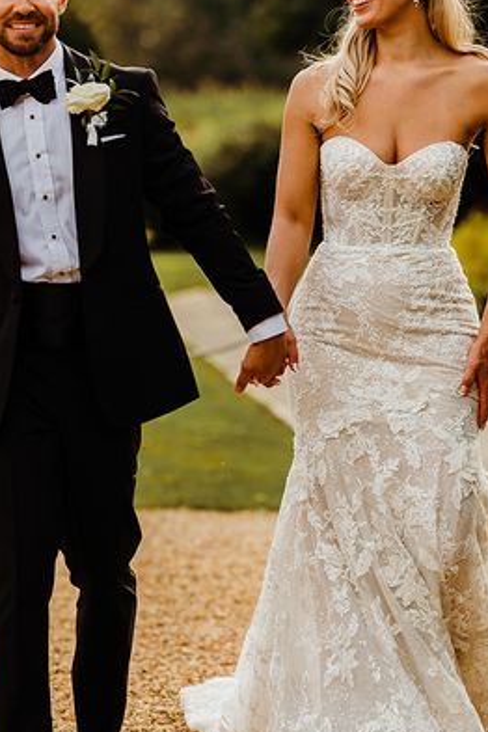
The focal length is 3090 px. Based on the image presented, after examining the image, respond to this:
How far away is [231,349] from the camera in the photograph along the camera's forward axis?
79.4ft

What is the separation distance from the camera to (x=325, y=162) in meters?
7.63

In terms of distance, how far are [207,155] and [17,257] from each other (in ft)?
120

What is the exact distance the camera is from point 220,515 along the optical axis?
14.6m

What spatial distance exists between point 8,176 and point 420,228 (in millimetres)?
1368

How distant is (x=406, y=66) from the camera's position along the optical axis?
7.58 metres

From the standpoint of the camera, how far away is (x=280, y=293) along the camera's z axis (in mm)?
7689

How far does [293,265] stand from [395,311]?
369 mm

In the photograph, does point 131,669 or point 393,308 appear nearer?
point 393,308

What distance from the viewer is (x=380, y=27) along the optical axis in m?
7.61

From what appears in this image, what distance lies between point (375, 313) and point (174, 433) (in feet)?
35.8

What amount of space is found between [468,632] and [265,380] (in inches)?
36.8

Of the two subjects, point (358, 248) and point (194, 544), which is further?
point (194, 544)

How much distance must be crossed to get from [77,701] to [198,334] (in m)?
19.0

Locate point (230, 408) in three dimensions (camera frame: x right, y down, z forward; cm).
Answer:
(-9, 27, 1975)

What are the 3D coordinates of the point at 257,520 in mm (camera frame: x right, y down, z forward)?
(65, 718, 14342)

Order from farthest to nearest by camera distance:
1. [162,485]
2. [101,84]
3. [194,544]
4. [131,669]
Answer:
[162,485] > [194,544] > [131,669] > [101,84]

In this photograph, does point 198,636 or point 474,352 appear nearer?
point 474,352

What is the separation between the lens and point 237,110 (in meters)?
49.9

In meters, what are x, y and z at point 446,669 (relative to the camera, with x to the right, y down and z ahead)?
(0.48, 0.72, 7.29)

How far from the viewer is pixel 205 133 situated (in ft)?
147

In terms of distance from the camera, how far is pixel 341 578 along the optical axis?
7437 mm

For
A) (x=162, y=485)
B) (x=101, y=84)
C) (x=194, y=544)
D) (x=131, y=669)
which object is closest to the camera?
(x=101, y=84)
